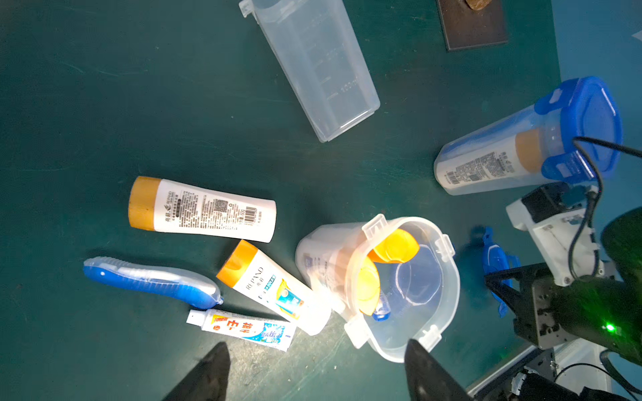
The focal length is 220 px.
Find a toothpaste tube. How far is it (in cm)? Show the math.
Position in the image: (273, 333)
Opposite edges: (190, 312), (292, 338)
Size in the image = √((292 - 190)² + (338 - 312)²) = 105 px
Real size ≈ 10.5 cm
Distance from the camera = focal length · real size / size in the image = 220 · 10.5 / 105 = 22.0 cm
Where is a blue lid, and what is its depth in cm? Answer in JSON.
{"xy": [582, 92], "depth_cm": 19.0}
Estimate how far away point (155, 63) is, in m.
0.203
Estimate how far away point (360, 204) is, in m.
0.279
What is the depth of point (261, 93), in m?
0.236
